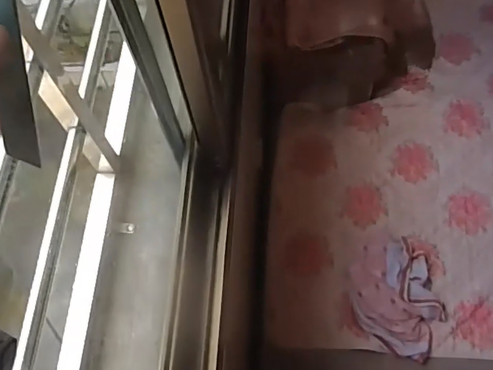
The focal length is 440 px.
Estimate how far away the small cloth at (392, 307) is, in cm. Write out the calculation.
Endpoints: (401, 237), (401, 358)
Real size ≈ 28.8 cm
Size in pixels = 358 - 237 = 121 px
Depth = focal length * real size / size in pixels = 440 * 28.8 / 121 = 104.7 cm
